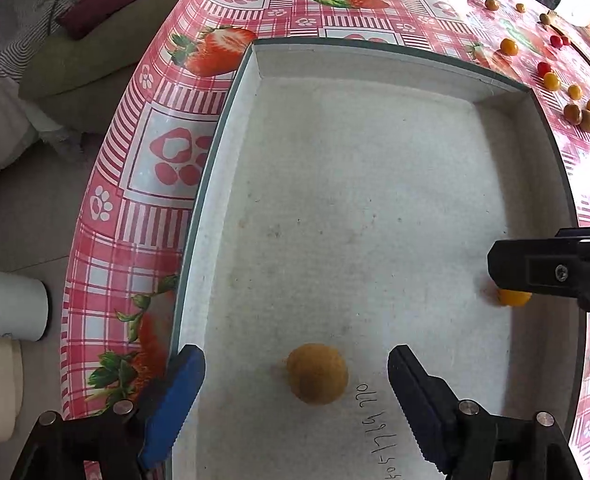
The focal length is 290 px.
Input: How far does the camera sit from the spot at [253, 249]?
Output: 6.0 in
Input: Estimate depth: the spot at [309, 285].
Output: 5.6 in
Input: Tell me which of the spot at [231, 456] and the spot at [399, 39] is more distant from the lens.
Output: The spot at [399, 39]
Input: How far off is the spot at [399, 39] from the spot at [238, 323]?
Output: 10.7 in
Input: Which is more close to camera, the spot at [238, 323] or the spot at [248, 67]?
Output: The spot at [238, 323]
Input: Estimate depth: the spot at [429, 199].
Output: 6.0 in
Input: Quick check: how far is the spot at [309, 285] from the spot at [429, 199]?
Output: 3.3 in
